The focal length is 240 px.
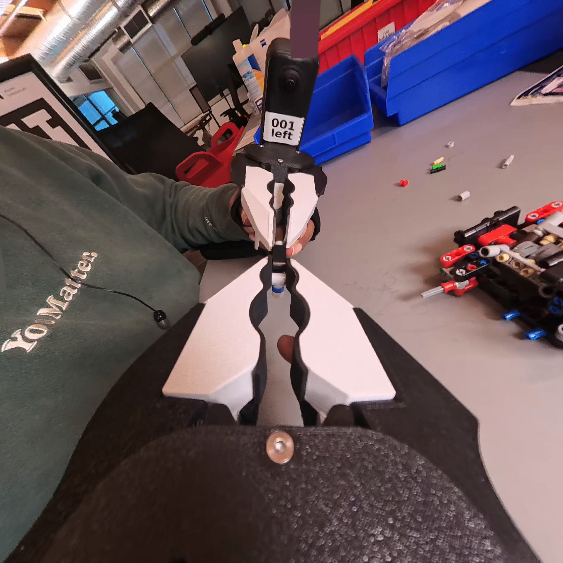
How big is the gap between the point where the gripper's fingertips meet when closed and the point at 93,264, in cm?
22.1

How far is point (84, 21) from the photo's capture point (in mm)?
3931

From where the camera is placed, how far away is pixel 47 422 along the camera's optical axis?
17.4 centimetres

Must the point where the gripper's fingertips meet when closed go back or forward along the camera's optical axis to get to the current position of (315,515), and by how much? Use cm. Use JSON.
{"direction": "back", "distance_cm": 11.2}

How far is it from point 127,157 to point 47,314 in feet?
3.149

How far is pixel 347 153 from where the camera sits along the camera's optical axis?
45.6 cm

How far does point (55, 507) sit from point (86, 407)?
0.650ft

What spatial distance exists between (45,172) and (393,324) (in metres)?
0.402

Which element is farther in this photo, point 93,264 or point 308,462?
point 93,264

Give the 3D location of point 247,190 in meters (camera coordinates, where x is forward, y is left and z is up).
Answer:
(0.186, 0.027, 0.072)

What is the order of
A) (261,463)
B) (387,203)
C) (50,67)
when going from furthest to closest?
(50,67) > (387,203) > (261,463)

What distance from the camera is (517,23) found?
32.0cm

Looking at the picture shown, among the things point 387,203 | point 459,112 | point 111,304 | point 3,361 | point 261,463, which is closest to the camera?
point 261,463

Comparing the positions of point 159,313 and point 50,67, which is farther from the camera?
point 50,67

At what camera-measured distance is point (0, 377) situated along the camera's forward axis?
0.167 metres

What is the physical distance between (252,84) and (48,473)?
4.104 feet

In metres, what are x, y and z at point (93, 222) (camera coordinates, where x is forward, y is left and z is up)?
(0.281, 0.223, 0.070)

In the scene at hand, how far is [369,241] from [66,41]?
22.162 ft

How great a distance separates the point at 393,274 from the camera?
0.743 ft

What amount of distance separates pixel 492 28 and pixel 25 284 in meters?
0.628

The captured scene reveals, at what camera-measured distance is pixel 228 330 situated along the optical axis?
0.273ft

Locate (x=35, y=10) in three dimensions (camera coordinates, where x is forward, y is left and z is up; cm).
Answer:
(355.8, 370.8, 407.5)

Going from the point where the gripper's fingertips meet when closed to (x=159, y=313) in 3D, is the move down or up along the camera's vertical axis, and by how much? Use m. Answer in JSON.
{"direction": "down", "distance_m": 0.050}

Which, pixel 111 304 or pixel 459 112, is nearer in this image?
pixel 111 304

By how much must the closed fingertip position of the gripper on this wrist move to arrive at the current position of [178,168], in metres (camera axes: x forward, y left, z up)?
(0.708, 0.375, 0.397)

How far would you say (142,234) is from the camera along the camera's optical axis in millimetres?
329

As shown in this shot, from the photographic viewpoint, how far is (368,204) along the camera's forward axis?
1.041 feet
